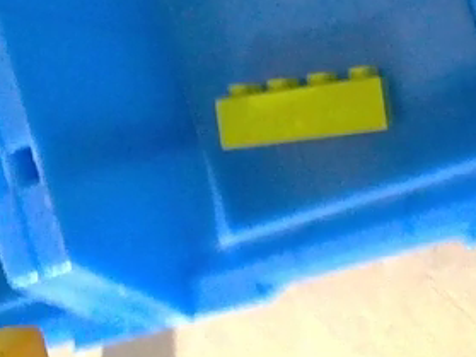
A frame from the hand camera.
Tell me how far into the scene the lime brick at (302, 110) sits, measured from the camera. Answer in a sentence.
The depth of the lime brick at (302, 110) is 25.2cm.
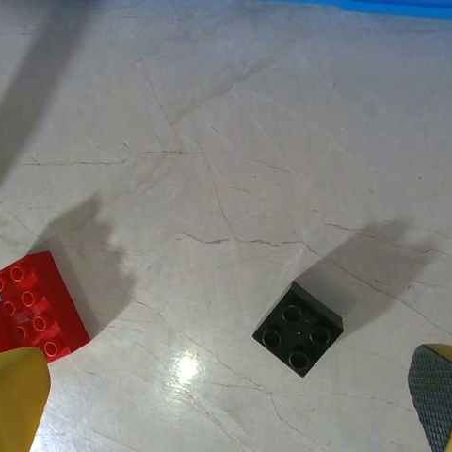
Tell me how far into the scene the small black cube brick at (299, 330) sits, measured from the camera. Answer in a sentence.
The depth of the small black cube brick at (299, 330) is 17.8cm.
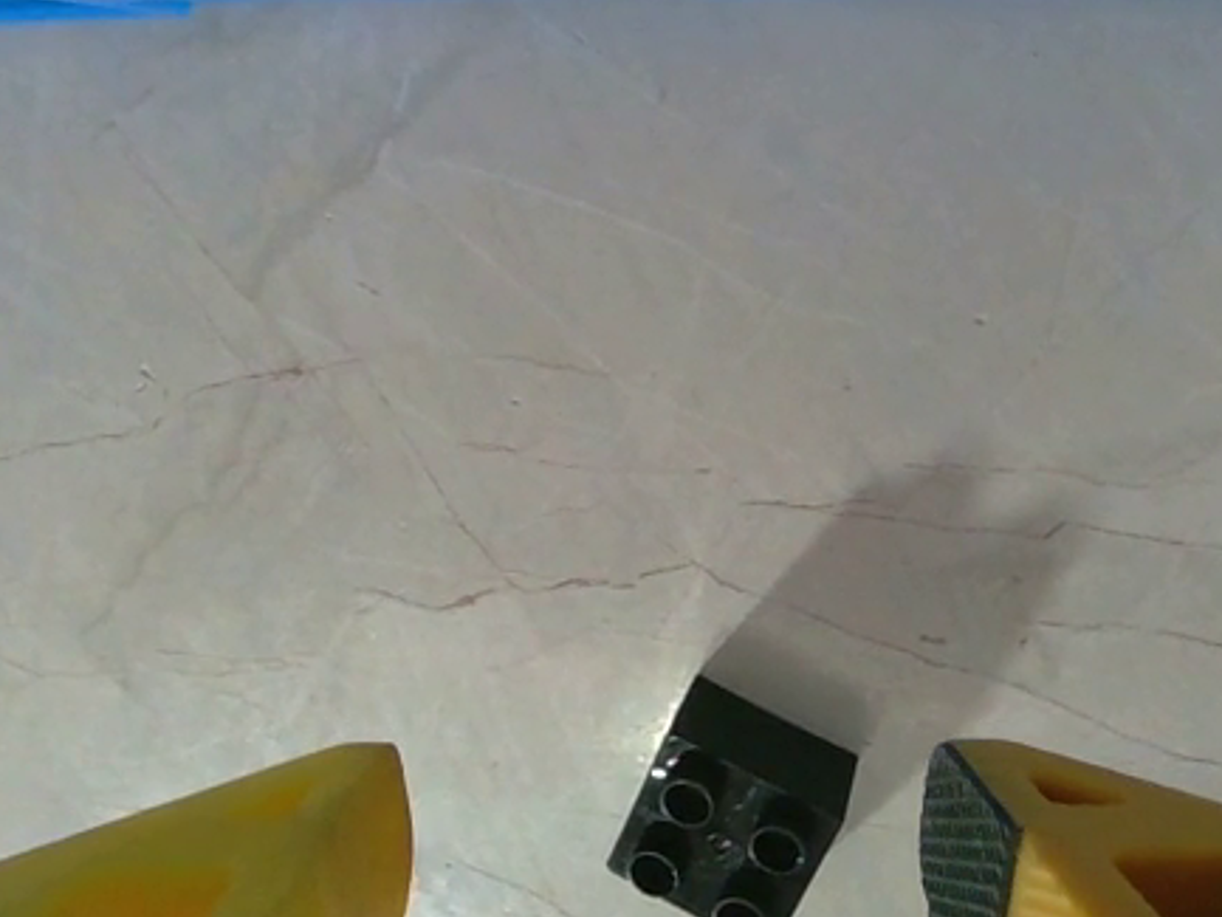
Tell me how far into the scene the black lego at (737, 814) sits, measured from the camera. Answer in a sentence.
The depth of the black lego at (737, 814) is 18.2cm.
